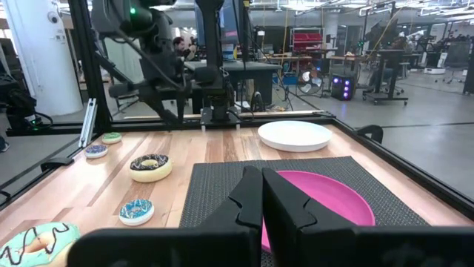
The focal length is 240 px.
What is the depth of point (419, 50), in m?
3.693
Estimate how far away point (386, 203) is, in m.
0.386
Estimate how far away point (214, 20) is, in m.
0.638
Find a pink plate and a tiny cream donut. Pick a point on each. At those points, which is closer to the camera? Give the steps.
Pink plate: at (329, 192), depth ~ 39.6 cm
Tiny cream donut: at (150, 167), depth ~ 46.0 cm
Compare the depths: 39.6 < 46.0
Answer: pink plate
